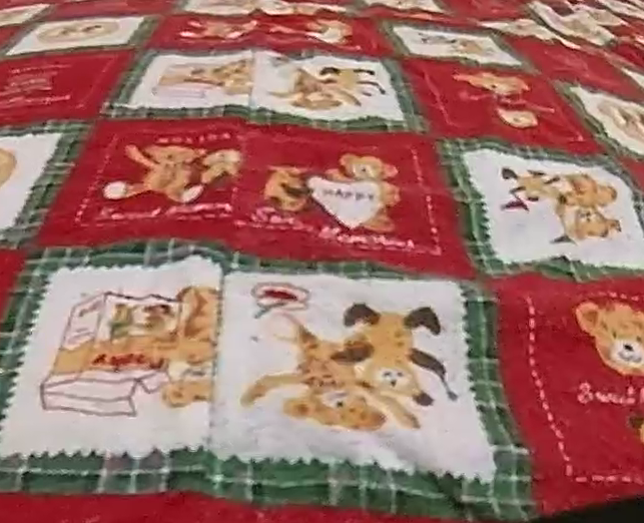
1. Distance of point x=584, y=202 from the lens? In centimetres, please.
24.7 centimetres.
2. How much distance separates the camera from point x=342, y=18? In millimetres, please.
418 millimetres.
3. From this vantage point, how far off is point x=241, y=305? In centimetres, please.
18.0 centimetres.
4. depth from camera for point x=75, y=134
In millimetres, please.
258 millimetres.
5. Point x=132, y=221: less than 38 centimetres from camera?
Yes.
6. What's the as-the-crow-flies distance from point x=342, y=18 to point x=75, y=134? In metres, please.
0.233 metres.
